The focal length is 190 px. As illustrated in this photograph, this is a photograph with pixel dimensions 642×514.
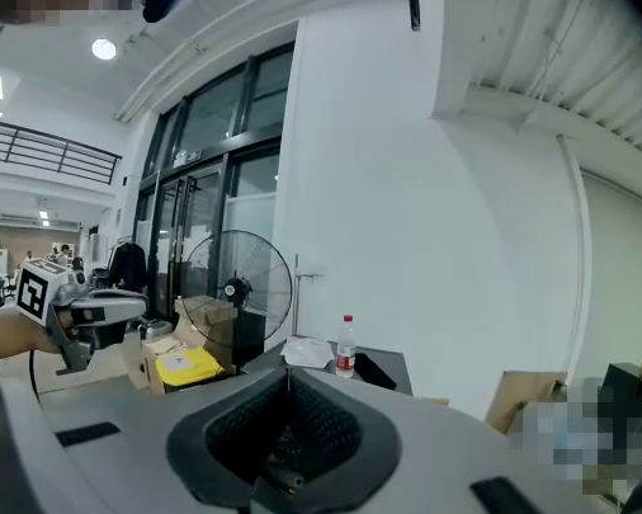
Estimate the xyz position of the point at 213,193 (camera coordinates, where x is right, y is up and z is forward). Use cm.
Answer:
(-130.0, 82.0, 213.4)

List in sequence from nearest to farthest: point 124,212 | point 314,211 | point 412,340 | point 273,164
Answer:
point 412,340 < point 314,211 < point 273,164 < point 124,212

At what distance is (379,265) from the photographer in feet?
3.914

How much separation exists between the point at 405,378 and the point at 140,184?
498.2 cm

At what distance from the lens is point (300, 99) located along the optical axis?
148.2 cm

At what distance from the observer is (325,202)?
1332 millimetres

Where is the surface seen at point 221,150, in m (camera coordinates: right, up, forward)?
(-1.162, 1.336, 2.033)

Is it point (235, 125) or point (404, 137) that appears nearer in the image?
point (404, 137)

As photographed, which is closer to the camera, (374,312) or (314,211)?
(374,312)

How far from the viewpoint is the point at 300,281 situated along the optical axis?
1338 mm

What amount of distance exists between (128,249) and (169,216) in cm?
83.9

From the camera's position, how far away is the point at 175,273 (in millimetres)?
2212

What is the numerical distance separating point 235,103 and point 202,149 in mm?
832

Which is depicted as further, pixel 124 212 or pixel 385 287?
pixel 124 212

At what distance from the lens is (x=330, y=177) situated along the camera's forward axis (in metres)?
1.336

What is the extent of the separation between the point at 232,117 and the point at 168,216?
1.759 metres

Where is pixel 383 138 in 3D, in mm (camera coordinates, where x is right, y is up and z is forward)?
(447, 815, 1243)

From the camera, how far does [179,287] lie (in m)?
2.223

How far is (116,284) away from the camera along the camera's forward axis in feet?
6.258

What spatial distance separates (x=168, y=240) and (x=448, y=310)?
3.386 metres

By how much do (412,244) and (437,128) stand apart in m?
0.832

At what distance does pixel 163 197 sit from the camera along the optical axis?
2572 mm

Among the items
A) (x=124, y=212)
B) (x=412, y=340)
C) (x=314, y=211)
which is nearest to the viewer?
(x=412, y=340)
